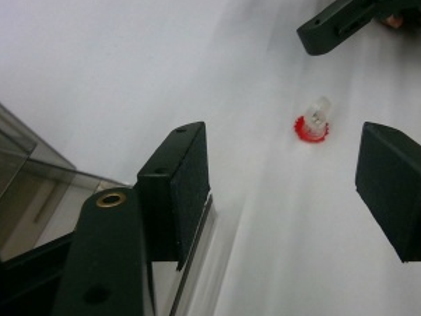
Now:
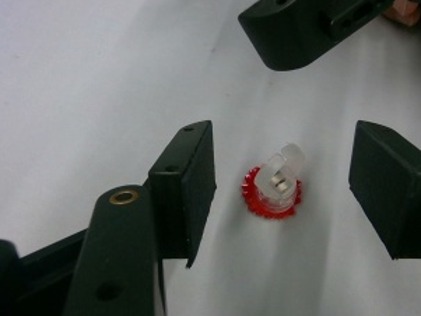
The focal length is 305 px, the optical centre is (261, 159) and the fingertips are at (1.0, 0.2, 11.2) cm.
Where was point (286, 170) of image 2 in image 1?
[319, 113]
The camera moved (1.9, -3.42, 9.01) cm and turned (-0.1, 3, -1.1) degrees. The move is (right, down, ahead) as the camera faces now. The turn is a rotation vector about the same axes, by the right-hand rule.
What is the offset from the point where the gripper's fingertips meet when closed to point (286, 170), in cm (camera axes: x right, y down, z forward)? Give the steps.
In image 1: (319, 113)
Lens distortion: small
Corrected for the turn = (319, 113) rotated by (0.1, -3, 1.1) degrees = (303, 114)
Disparity in y = 114 - 170 = -56 px
Pixels from centre = 114 - 159 = -45 px
Depth = (focal length * move down - pixels from centre * move ahead) / disparity = (305 * (-3.42) - (-45) * 9.01) / (-56) = (-1043.1 - (-405.45)) / (-56) = -637.65 / (-56) = 11.4 cm
Right of the camera = (x - centre x) * depth / focal length = (286 - 261) * 11.4 / 305 = 0.9 cm
Down from the camera = (y - centre y) * depth / focal length = (170 - 159) * 11.4 / 305 = 0.4 cm
From the fingertips = (right, down, depth) - fingertips = (0.9, 0.4, 11.4) - (1.0, 0.2, 11.2) = (-0.1, 0.2, 0.2) cm
Between the fingers? yes
